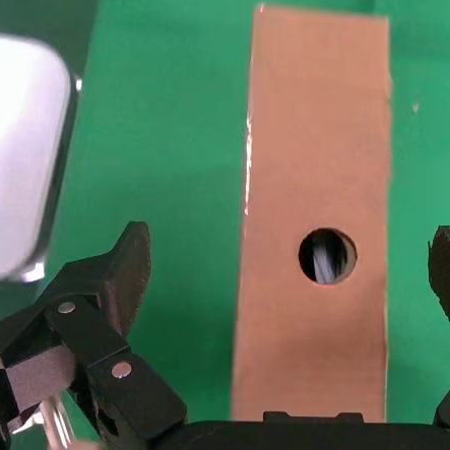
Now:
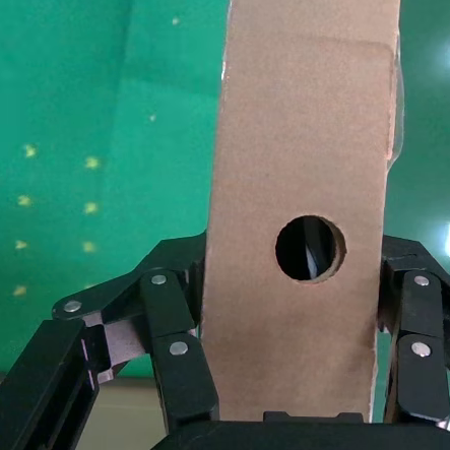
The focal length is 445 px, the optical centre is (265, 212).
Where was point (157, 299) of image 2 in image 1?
on the gripper
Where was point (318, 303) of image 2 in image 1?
moved
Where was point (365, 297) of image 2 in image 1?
moved
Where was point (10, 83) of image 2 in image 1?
[228, 76]
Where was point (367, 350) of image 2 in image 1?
moved
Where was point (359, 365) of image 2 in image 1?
moved
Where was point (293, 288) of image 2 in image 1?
moved
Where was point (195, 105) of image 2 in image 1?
out of view
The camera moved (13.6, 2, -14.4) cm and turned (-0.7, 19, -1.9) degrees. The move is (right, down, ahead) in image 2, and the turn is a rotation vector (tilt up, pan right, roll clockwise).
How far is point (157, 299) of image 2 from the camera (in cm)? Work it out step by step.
Match in image 1: it moves with the camera, so can't triangulate
Depth: about 10.8 cm
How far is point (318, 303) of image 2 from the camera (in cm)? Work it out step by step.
Match in image 1: it moved, so can't triangulate
Depth: about 12.4 cm
